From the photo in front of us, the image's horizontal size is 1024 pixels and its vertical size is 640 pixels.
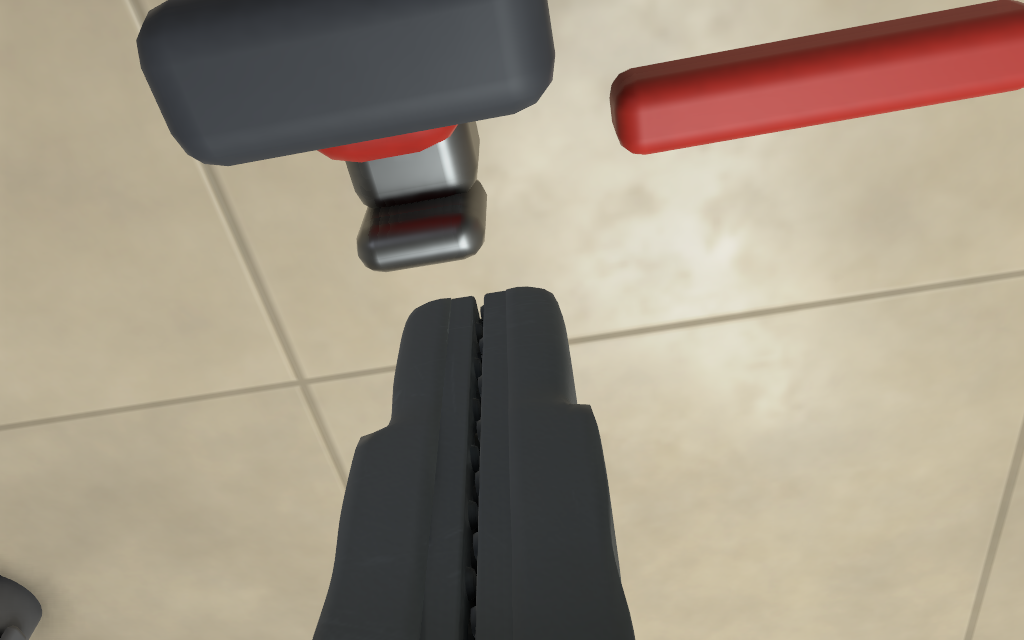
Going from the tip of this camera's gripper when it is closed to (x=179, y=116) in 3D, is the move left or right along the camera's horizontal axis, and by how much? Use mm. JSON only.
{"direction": "left", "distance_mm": 92}

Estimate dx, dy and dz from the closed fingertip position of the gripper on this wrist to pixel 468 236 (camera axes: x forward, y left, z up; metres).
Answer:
(0.138, 0.012, 0.019)

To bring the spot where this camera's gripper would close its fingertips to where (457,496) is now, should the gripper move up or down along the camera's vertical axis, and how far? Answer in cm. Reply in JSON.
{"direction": "down", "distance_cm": 2.9}

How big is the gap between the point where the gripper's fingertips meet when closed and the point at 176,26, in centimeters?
13.2

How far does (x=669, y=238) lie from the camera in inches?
21.34

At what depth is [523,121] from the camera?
492mm

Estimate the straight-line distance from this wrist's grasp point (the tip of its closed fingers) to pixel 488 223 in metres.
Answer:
0.404

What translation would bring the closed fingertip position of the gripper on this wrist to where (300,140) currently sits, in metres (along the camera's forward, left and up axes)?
(0.087, 0.059, 0.042)

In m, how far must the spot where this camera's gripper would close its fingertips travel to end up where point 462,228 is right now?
0.140

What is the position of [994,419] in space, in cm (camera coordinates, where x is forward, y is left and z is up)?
(64.3, -41.6, -8.6)

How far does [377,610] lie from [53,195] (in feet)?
1.840

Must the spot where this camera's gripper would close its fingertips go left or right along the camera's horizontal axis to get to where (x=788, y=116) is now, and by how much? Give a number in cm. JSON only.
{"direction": "right", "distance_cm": 10.8}

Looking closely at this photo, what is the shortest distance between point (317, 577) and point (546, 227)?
0.454 metres

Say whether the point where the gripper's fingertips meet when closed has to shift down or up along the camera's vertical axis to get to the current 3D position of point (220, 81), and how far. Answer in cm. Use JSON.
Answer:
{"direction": "up", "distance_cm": 5.6}

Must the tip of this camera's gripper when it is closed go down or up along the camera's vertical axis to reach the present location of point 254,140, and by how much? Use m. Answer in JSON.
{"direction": "up", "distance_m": 0.042}

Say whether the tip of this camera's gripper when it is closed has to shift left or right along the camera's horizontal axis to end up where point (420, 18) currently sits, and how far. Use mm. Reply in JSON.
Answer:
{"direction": "left", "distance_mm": 21}

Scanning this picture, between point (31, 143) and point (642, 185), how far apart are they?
414 millimetres

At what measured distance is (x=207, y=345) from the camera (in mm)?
593

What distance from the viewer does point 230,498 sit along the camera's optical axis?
2.268 ft

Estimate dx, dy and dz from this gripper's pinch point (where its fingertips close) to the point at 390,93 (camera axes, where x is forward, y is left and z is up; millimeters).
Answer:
(77, 31, 53)
